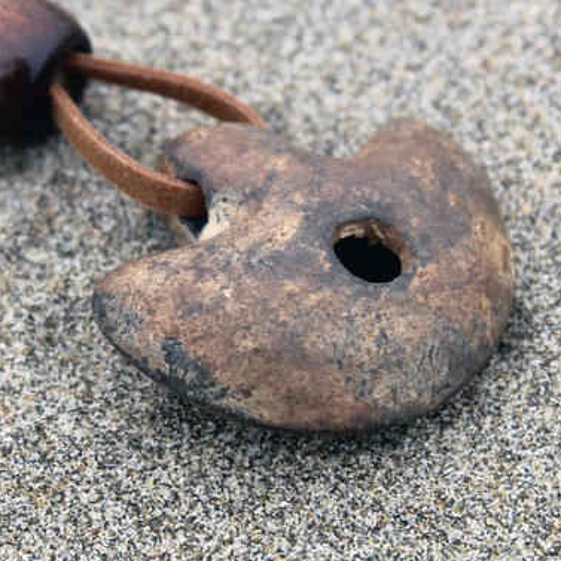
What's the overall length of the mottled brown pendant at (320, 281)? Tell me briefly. I make the mottled brown pendant at (320, 281) about 3.9 centimetres.
